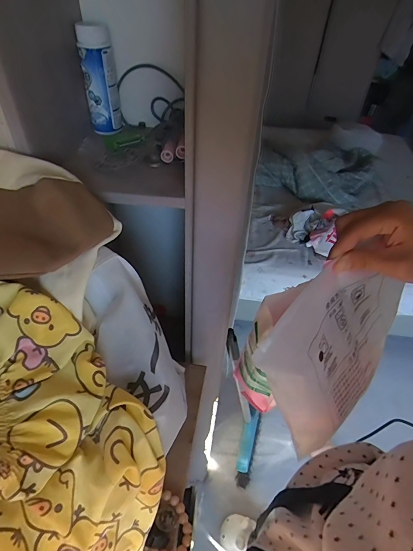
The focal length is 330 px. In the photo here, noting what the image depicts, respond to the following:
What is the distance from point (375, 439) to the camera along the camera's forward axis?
0.56m

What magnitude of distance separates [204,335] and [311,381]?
0.32 metres

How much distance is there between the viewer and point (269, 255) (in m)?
1.44

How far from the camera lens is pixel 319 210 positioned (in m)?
1.52

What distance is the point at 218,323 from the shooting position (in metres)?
0.56

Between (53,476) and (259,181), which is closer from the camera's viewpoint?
(53,476)

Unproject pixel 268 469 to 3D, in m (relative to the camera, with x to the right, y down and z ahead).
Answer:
(0.226, 0.703, 1.188)

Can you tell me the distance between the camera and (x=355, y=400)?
360 mm

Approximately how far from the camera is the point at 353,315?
1.153 feet

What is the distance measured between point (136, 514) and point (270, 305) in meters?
0.27

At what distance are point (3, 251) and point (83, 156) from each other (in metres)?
0.21

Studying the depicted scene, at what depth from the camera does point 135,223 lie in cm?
71.4

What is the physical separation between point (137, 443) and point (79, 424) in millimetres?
57

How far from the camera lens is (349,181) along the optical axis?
5.864 feet

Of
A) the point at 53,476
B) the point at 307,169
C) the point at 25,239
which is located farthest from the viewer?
the point at 307,169

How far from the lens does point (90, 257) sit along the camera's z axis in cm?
36.3

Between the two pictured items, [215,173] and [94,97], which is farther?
[94,97]

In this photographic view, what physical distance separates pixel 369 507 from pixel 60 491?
9.87 inches

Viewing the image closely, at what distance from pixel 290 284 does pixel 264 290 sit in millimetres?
114

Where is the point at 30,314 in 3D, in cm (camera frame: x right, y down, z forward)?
(-18.1, 4.0, 33.8)

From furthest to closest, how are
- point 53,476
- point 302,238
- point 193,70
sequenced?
point 302,238
point 193,70
point 53,476

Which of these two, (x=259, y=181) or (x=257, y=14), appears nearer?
(x=257, y=14)

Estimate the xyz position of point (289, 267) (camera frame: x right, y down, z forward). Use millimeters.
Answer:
(350, -32, 1385)
